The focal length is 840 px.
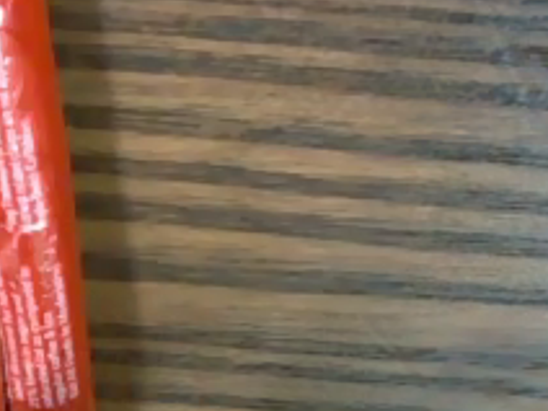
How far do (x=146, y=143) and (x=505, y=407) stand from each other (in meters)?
0.055

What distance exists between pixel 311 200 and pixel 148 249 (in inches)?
0.68

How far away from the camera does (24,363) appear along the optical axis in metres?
0.085

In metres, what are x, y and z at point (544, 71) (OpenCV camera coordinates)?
(0.023, -0.012, 0.085)

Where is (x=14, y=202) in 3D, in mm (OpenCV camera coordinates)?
(-24, 0, 76)

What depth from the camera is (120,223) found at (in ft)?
0.284

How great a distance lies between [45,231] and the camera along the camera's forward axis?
0.257ft

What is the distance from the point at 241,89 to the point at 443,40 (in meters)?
0.018

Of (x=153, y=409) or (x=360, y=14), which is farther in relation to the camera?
(x=153, y=409)

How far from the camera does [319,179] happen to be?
8.7cm

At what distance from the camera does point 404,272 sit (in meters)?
0.095

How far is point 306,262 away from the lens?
0.092 metres

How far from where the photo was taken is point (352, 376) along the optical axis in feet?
0.332

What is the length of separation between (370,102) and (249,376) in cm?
3.5

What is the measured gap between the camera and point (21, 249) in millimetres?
78

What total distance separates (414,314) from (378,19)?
34mm

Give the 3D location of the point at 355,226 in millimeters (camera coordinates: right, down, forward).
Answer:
(8, 2, 91)

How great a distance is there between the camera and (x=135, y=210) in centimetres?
8.6

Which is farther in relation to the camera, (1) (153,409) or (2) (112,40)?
(1) (153,409)
